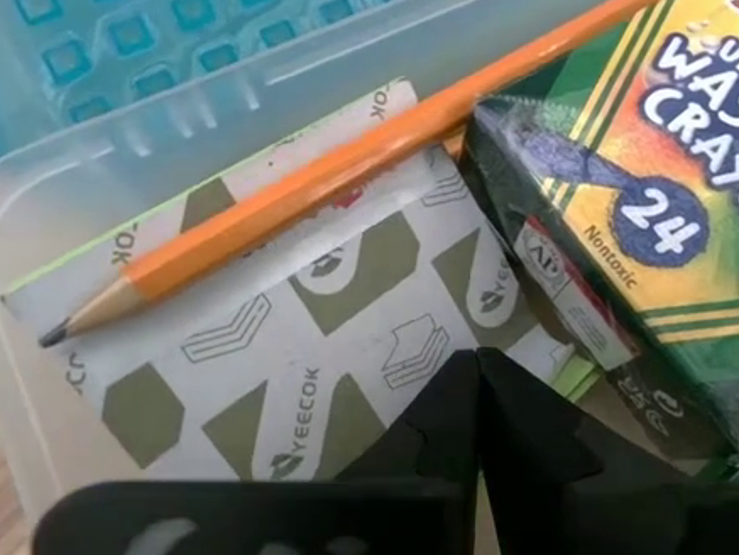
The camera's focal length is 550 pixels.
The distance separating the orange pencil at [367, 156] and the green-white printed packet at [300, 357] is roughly 1.6 inches.
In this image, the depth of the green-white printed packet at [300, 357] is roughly 4.3 inches.
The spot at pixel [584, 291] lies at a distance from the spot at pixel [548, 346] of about 0.7 inches.
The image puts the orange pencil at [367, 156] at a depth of 4.2 inches.
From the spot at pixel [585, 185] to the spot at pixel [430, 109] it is 1.4 inches.
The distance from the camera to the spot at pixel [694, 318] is 3.6 inches.
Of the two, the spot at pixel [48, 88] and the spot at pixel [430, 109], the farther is the spot at pixel [48, 88].
